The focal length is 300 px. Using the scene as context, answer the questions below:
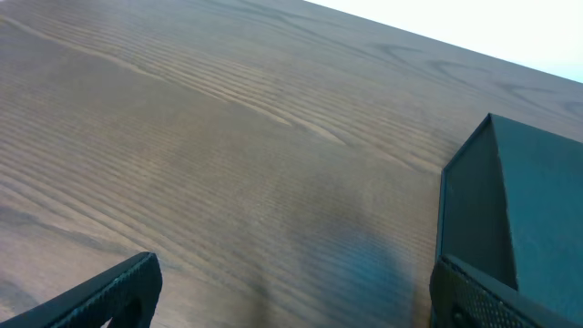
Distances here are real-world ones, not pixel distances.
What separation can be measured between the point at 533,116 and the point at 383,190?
0.975 ft

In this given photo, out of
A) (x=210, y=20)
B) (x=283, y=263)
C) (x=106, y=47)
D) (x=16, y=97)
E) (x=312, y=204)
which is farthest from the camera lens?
(x=210, y=20)

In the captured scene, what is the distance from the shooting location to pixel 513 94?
0.447 meters

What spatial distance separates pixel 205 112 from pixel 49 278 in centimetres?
19.6

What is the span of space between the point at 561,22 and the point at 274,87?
48.8 centimetres

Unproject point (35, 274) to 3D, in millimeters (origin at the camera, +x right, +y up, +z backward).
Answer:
(-174, -74, -197)

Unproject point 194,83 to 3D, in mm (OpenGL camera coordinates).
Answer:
(-120, 98, -355)

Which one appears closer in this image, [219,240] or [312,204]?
[219,240]

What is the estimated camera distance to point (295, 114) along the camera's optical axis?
13.50 inches

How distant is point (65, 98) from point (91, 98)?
0.081ft

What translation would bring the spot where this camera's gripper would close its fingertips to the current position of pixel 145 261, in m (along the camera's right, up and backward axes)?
(-0.043, 0.005, 0.008)

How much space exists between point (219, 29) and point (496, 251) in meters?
0.444

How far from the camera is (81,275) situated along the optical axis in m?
0.201

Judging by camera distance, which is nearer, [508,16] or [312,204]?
[312,204]

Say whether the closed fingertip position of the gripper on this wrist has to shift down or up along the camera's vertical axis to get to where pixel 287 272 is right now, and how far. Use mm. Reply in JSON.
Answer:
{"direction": "down", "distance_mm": 48}

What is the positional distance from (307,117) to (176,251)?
198 mm

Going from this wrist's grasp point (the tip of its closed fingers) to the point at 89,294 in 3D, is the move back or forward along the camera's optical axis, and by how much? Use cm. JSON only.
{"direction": "back", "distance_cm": 3.0}

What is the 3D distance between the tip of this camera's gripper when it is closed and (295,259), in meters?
0.140

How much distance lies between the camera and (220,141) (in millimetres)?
299

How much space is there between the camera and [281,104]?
1.150 feet

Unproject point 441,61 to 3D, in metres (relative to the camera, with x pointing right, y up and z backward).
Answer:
(0.242, 0.169, -0.484)

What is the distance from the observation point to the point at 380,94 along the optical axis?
0.394 meters

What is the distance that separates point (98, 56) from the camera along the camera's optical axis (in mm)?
362

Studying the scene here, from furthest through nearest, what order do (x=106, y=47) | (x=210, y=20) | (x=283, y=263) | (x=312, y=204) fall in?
(x=210, y=20)
(x=106, y=47)
(x=312, y=204)
(x=283, y=263)

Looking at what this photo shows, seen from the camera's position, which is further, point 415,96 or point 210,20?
point 210,20

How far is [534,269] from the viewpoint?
0.153 m

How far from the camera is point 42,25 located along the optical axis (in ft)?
1.281
